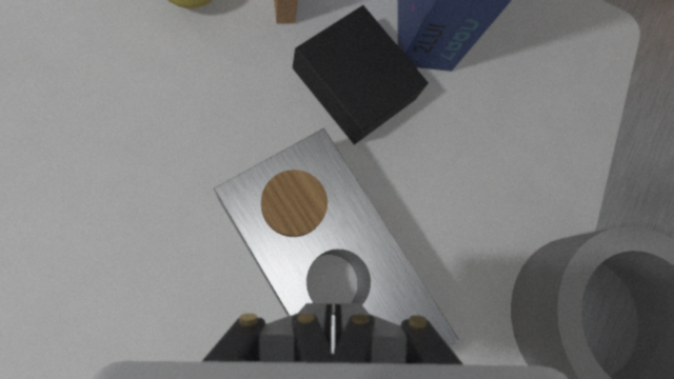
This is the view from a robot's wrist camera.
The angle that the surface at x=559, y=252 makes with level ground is 90 deg.
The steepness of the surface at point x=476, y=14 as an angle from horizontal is 90 deg.
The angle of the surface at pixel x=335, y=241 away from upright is 90 deg.
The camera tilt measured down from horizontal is 74 deg.
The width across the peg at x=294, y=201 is 3.5 cm.
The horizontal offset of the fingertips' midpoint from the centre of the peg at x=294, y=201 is 6.1 cm.
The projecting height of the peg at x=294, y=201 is 0.9 cm.
